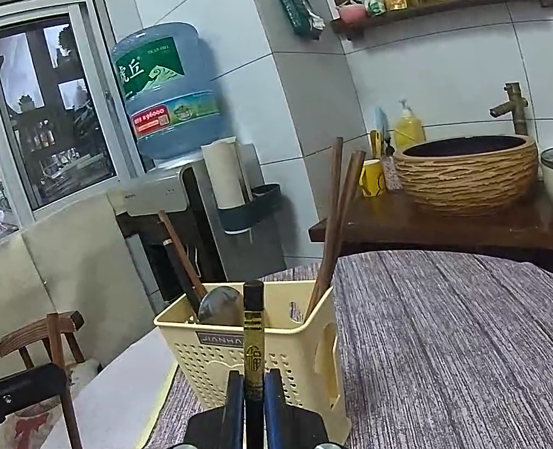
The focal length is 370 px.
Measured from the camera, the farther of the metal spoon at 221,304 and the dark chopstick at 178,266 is the dark chopstick.
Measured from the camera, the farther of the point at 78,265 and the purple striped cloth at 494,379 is the point at 78,265.
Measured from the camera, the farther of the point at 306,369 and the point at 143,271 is the point at 143,271.
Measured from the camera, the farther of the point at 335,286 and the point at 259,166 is the point at 259,166.
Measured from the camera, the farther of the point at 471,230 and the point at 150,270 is the point at 150,270.
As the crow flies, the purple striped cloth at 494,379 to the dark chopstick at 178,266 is 34.2 cm.
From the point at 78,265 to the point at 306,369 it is 96.0 cm.
